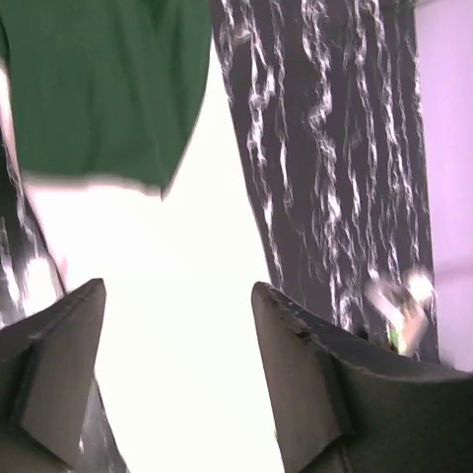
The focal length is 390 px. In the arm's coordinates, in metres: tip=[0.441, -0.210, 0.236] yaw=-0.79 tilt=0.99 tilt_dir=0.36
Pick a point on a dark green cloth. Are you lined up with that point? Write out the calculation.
Dark green cloth: at (106, 73)
Where the gripper would land if it went straight down: (45, 261)
Offset right in the picture ≈ 0.048 m
Offset up in the picture ≈ 0.173 m
Picture right, in the arm's axes = (cos(yaw), sin(yaw)) = (cos(-0.79), sin(-0.79)) = (0.704, -0.710)
Picture up, in the arm's axes = (-sin(yaw), cos(yaw)) = (0.710, 0.704)
Move = offset right × picture right + offset up × picture up = 0.048 × (0.704, -0.710) + 0.173 × (0.710, 0.704) = (0.157, 0.088) m
New position = tip + move = (0.441, -0.210) + (0.157, 0.088) = (0.598, -0.122) m
Length of the move = √(0.157² + 0.088²) = 0.180 m
Lined up (within 0.02 m)? 0.180 ≥ 0.02, so no
